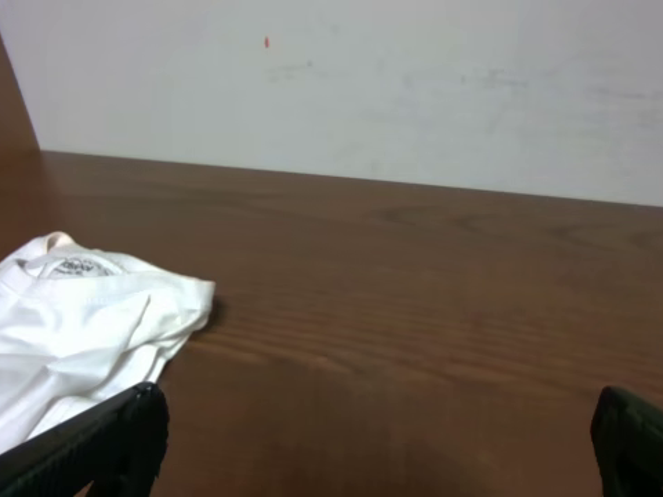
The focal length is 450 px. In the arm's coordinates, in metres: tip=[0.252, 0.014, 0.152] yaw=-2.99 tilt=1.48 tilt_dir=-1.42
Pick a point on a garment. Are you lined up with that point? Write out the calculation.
Garment: at (60, 326)
Where the gripper would land if it went straight down: below the image
Gap right in the image ≈ -0.203 m
Gap up in the image ≈ 0.163 m
Image right, in the arm's axes = (cos(yaw), sin(yaw)) = (cos(-2.99), sin(-2.99)) = (-0.989, -0.151)
Image up, in the arm's axes = (-sin(yaw), cos(yaw)) = (0.151, -0.989)
Move = gap right · image right + gap up · image up = -0.203 · (-0.989, -0.151) + 0.163 · (0.151, -0.989) = (0.225, -0.131) m
New position = tip + move = (0.252, 0.014) + (0.225, -0.131) = (0.477, -0.117) m
Length of the move = √(0.225² + (-0.131)²) = 0.260 m
Lined up (within 0.02 m)? 0.260 ≥ 0.02, so no
